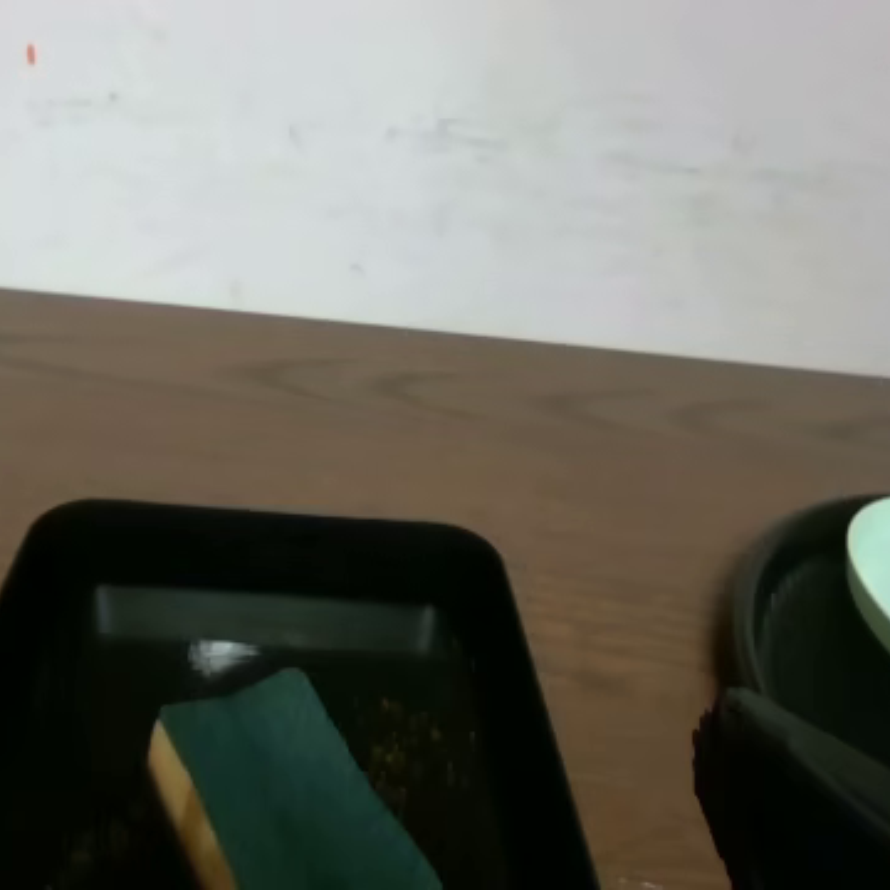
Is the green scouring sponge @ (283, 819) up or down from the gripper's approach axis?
down
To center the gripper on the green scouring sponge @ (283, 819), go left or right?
left
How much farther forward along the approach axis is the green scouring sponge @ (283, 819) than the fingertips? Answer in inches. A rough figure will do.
3 inches
